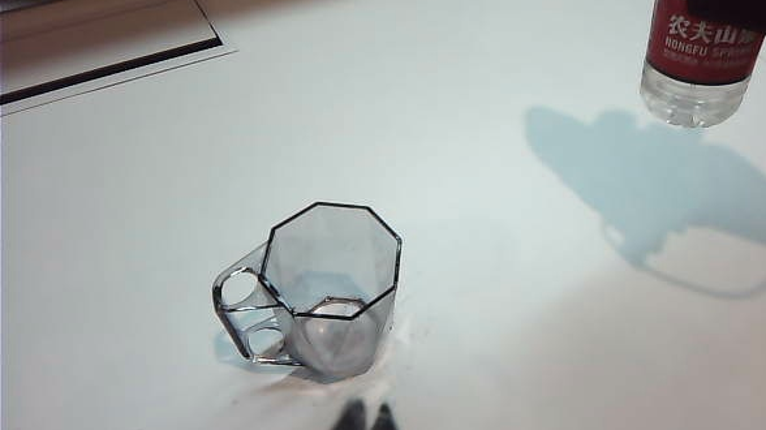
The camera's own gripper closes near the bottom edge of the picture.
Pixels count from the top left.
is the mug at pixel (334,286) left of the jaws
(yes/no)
Yes.
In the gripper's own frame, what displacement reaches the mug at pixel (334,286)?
Left 0.060 metres / down 0.185 metres / forward 0.270 metres.
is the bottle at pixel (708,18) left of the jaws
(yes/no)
No.
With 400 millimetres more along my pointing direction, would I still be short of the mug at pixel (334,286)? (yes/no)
No.
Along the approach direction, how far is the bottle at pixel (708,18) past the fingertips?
0.266 metres.
